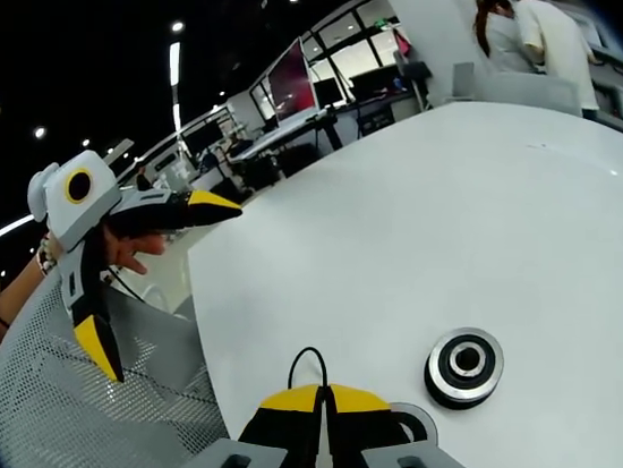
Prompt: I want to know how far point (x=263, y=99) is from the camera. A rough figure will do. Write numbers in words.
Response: four hundred seventy-one centimetres

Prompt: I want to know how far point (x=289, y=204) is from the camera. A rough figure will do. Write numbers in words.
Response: forty-one centimetres

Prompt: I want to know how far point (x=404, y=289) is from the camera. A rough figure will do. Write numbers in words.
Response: seventeen centimetres

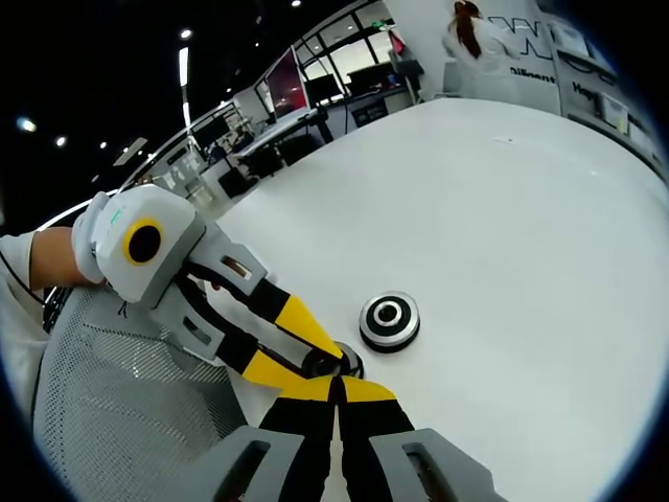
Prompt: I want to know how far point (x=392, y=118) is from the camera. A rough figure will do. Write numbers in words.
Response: fifty-nine centimetres

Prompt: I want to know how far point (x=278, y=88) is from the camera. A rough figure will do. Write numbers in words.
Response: fifty-nine centimetres

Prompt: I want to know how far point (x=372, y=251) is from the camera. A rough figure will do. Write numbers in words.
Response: twenty-two centimetres

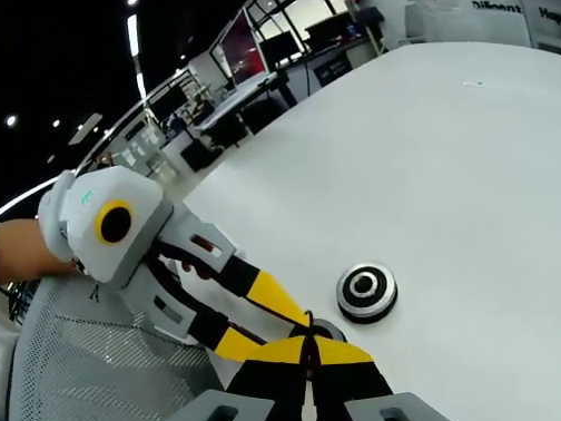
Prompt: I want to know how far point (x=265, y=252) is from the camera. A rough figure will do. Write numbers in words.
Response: twenty-five centimetres

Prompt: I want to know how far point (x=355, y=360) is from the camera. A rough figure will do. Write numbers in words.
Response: seven centimetres

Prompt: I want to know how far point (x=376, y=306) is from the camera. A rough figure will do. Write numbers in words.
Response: thirteen centimetres

